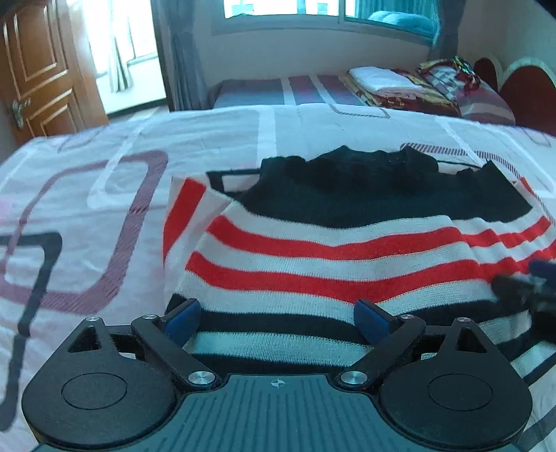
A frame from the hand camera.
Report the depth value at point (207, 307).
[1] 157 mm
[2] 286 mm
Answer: [1] 157 mm
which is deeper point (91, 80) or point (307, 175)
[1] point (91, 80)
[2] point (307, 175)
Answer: [1] point (91, 80)
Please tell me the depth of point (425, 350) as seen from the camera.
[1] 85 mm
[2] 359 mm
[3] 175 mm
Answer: [1] 85 mm
